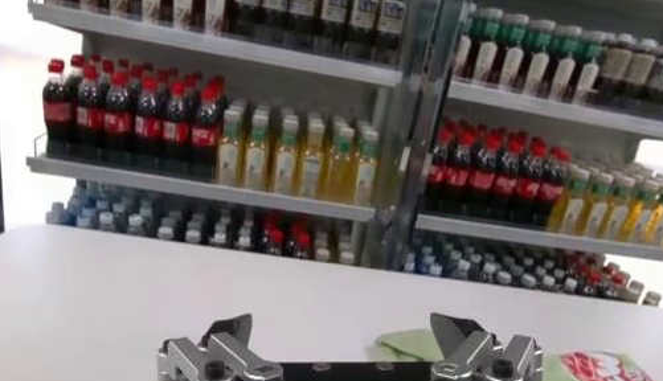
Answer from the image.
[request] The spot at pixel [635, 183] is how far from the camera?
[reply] From the lens, the spot at pixel [635, 183] is about 50.1 in away.
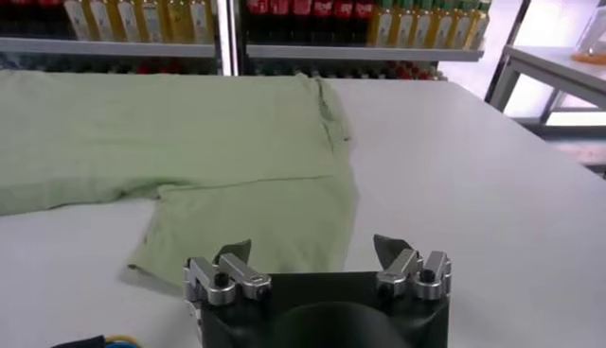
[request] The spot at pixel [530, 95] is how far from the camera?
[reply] From the lens, the spot at pixel [530, 95] is about 83.0 in away.
